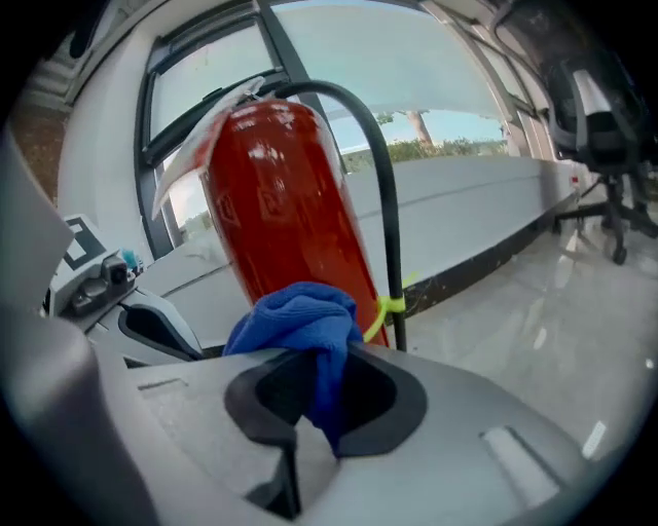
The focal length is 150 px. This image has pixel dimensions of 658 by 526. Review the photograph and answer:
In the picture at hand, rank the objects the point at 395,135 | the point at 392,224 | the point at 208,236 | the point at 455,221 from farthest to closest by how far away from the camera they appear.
the point at 395,135 → the point at 455,221 → the point at 208,236 → the point at 392,224

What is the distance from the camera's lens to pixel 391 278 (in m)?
0.14

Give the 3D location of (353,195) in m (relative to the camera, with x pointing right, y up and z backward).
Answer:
(0.047, 0.141, -0.307)

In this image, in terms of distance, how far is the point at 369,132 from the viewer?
0.09 metres

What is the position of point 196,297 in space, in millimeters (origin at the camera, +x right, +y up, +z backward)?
(-350, -90, -325)

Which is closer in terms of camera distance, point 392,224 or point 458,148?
point 392,224

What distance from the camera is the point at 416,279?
1.190 feet

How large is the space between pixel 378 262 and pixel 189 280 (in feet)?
1.56

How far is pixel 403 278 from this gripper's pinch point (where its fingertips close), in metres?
0.32

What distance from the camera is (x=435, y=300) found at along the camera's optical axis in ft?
1.23

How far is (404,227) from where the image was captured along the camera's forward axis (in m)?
0.33

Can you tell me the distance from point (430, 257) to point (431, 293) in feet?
0.32

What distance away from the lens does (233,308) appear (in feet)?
1.12

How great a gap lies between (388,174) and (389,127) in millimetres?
783

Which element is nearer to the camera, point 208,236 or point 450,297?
point 208,236

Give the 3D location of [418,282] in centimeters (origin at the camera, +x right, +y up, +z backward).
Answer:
(22.4, -4.9, -36.1)

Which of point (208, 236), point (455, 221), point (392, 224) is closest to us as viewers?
point (392, 224)

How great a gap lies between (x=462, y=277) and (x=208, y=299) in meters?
0.70

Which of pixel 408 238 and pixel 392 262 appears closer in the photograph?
pixel 392 262

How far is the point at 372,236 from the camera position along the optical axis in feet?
1.10

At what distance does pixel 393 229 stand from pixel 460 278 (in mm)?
415

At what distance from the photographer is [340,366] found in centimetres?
8.8

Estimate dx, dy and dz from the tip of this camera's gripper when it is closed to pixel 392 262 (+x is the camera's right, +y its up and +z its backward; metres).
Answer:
(0.061, 0.053, -0.025)

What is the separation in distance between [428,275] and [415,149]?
65.8cm

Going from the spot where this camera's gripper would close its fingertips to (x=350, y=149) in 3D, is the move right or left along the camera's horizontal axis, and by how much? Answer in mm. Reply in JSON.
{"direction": "right", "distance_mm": 89}

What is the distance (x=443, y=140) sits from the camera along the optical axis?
1.944 feet

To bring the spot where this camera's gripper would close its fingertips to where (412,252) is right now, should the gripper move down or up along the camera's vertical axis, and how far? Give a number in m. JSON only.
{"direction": "up", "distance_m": 0.079}
